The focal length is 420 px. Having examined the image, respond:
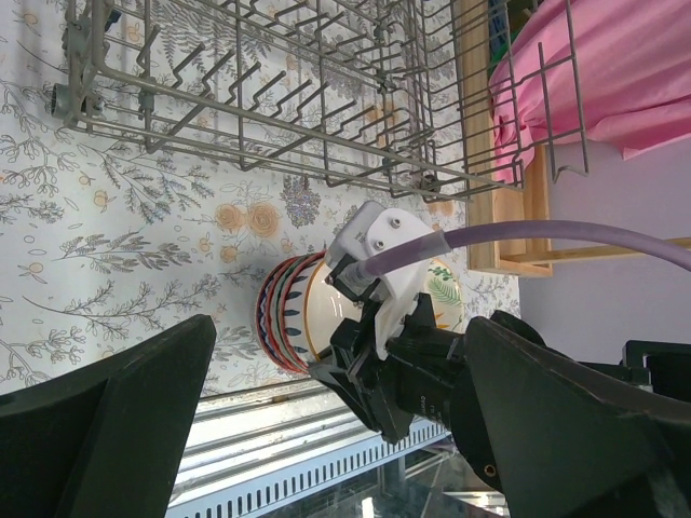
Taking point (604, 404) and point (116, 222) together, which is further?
point (116, 222)

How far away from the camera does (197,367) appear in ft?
0.434

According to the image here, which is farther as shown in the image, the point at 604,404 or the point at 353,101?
the point at 353,101

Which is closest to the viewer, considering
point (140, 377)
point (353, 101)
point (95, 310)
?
point (140, 377)

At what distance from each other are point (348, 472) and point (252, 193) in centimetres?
35.8

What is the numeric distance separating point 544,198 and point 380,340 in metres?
0.770

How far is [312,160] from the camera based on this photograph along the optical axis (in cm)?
52.4

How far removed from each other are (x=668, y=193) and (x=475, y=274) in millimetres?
377

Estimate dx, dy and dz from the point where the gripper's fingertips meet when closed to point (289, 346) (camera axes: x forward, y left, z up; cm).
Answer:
(21.3, 4.7, -5.2)

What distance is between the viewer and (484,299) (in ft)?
2.529

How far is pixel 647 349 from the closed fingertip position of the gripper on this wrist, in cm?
17.1

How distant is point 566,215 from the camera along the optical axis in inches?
34.40

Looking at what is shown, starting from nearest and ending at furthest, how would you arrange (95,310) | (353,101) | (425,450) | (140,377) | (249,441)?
(140,377) → (95,310) → (249,441) → (353,101) → (425,450)

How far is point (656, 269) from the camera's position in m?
0.763

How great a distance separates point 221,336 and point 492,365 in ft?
1.151

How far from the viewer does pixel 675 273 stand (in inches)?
29.29

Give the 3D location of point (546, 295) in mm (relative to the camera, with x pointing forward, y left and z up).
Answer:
(905, -431, -64)

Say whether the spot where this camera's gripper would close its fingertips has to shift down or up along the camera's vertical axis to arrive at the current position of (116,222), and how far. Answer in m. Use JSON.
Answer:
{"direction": "up", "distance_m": 0.056}

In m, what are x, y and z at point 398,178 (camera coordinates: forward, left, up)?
(0.634, -0.077, 0.131)

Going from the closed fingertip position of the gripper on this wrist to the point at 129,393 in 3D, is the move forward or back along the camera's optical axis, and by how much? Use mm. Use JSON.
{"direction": "back", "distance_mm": 58}

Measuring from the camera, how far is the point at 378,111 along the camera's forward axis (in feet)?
2.024

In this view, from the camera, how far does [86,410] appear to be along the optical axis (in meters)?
0.077

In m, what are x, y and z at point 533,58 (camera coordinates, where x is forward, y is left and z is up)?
(0.686, -0.307, 0.342)

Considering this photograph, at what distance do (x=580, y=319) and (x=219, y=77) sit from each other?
80.6 cm

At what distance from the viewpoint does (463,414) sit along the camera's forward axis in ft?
0.691

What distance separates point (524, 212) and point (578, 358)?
1.070 feet
